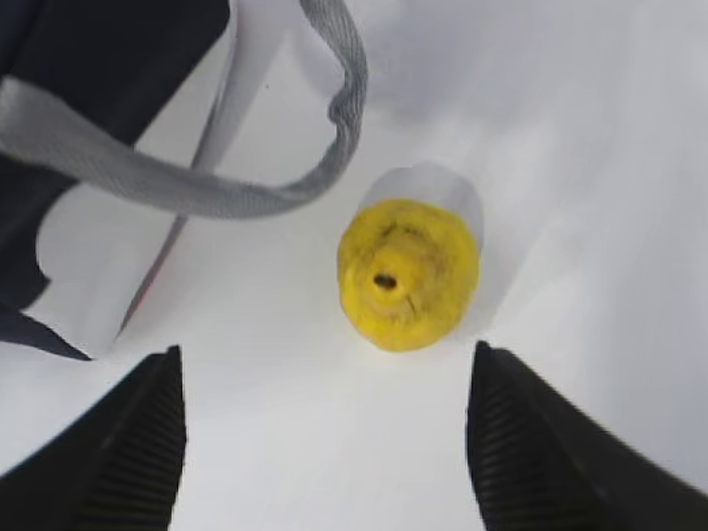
The actual distance between the spot at (x=251, y=466) and the spot at (x=408, y=312) is close to 13.0 centimetres.
Taking depth into account, the spot at (x=423, y=404) and the pear seen at (x=410, y=270) are 9.1 centimetres apart.
In this image, the depth of the pear seen at (x=410, y=270) is roughly 29.5 centimetres.
Along the camera's viewing axis, the spot at (x=184, y=311) is 36.7 centimetres out.
Relative to the camera, the spot at (x=251, y=466) sits at a depth of 35.2 centimetres.
